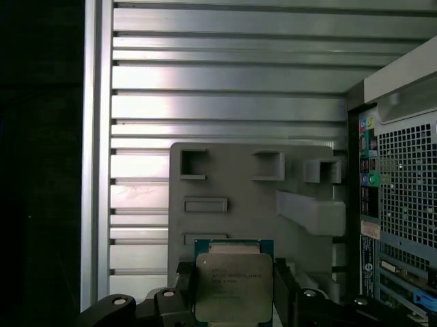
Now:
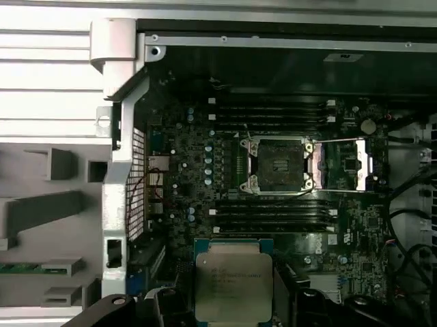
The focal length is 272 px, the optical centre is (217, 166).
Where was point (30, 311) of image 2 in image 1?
hidden
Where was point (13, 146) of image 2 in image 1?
[222, 147]
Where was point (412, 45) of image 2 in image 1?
out of view
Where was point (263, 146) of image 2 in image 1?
out of view
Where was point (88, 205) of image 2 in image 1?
hidden
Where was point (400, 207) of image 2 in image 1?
out of view
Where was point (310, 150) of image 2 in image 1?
out of view
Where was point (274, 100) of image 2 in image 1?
out of view
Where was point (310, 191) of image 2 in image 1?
out of view
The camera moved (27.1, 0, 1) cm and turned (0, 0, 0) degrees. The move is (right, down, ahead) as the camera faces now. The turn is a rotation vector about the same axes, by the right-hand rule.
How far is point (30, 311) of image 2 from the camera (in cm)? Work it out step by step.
Match in image 1: hidden, so can't triangulate
Depth ≈ 34.9 cm
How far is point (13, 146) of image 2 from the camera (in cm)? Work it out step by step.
Match in image 1: (222, 147)
Lens distortion: small
Without the rotation = (222, 147) rotated by (0, 0, 0) degrees = (222, 147)
Disparity in x = 222 - 13 = 209 px
Pixels from centre = 222 - 217 = 5 px
Depth = (focal length * move right - pixels from centre * move ahead) / disparity = (272 * 27.1 - 5 * 1) / 209 = (7371.2 - 5) / 209 = 7366.2 / 209 = 35.2 cm
